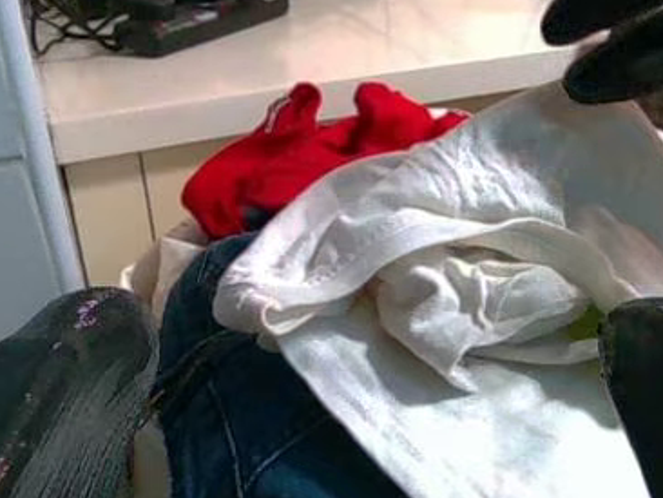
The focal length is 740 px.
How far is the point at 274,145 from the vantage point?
482 mm

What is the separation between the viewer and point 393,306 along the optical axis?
0.895 feet

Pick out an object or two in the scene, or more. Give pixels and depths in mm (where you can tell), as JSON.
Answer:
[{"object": "black power strip", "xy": [191, 19], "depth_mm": 798}, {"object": "pale worktop", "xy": [345, 38]}]

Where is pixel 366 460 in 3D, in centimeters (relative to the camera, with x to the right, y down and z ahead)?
(1.2, 7.3, 25.2)

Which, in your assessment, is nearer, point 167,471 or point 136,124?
point 167,471

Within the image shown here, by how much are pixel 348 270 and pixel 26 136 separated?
0.154 m

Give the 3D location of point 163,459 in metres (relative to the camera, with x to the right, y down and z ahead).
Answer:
(-0.067, 0.084, 0.293)

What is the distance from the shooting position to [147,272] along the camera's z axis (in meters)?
0.455

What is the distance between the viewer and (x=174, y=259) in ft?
1.407

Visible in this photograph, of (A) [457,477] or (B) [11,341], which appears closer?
(B) [11,341]

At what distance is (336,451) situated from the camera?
0.255 metres

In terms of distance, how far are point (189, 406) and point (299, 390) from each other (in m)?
0.049

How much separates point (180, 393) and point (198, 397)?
0.012 metres

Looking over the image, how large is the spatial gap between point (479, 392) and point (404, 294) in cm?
4.4

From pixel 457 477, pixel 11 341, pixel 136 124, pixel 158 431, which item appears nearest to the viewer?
pixel 11 341

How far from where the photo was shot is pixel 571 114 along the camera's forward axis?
30.5cm

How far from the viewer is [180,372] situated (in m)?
0.300

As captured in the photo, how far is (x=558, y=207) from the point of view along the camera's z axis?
29.6 centimetres
